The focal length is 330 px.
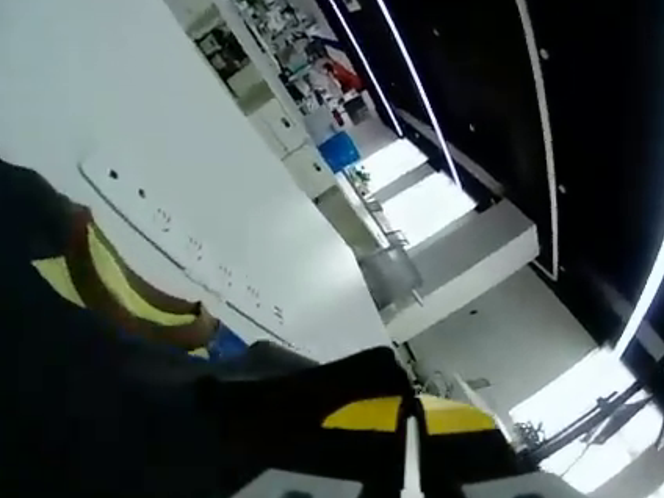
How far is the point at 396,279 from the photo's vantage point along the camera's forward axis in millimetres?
2816

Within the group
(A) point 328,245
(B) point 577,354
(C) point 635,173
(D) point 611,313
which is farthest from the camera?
(B) point 577,354

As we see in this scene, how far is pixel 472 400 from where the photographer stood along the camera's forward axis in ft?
6.127

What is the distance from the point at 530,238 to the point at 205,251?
4785mm

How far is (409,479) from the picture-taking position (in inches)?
13.79

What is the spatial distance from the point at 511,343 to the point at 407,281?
2721 mm

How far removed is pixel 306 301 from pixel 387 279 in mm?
2419

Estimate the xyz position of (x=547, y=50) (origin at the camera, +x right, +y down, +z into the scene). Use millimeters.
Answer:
(1683, -1721, 1962)

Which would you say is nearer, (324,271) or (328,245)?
(324,271)

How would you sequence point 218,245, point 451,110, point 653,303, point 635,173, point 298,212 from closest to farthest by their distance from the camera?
point 218,245
point 298,212
point 635,173
point 653,303
point 451,110

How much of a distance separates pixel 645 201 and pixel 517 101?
178.6cm

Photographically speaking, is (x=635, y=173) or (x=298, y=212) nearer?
(x=298, y=212)

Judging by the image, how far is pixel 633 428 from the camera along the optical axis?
7.853 feet

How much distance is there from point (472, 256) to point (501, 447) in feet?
14.932

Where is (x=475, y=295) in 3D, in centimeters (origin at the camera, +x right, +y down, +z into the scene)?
(208.7, 68.4, 449.4)

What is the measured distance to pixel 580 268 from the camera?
3438mm

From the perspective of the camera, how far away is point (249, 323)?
0.309 metres

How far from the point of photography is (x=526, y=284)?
183.53 inches

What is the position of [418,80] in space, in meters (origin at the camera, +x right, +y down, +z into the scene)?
(1.282, -2.755, 4.743)

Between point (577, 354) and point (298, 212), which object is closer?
point (298, 212)

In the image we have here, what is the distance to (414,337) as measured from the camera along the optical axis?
5.096m

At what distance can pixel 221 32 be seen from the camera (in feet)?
11.750

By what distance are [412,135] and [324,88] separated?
213.2 cm
